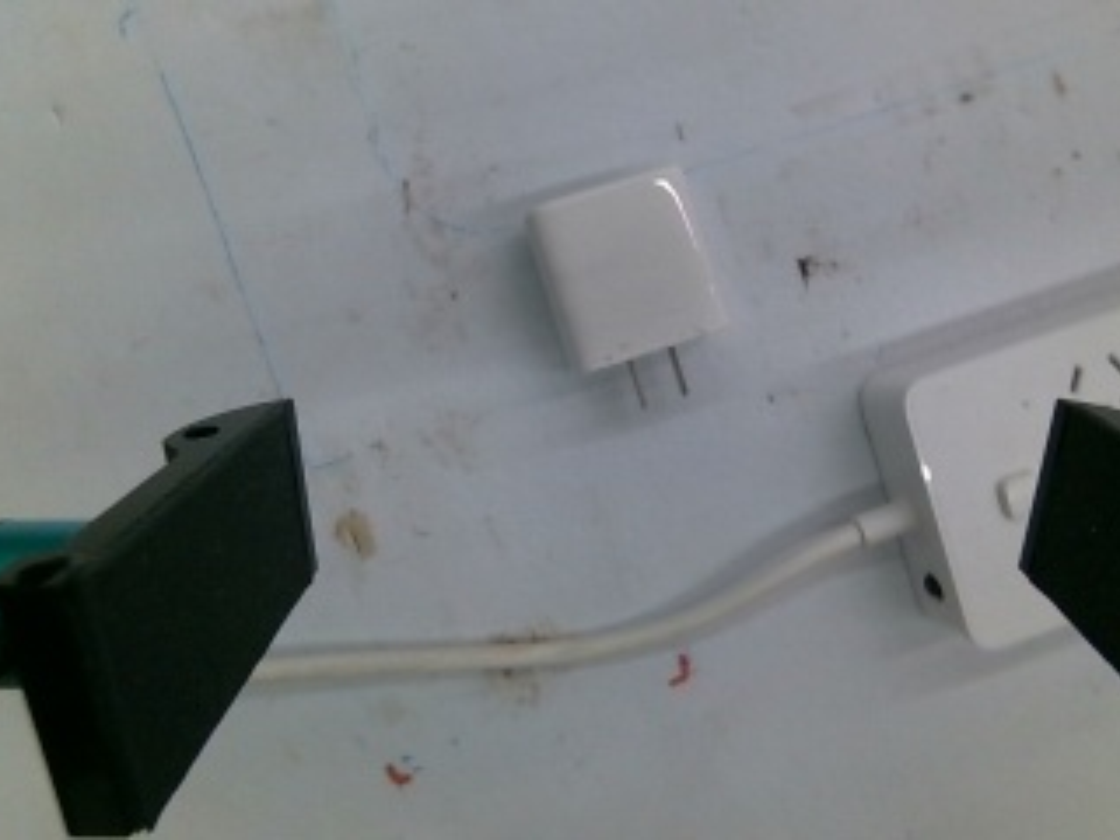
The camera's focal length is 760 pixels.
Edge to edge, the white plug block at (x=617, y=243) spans 4.4 centimeters.
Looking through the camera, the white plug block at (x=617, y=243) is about 21.0 centimeters away.
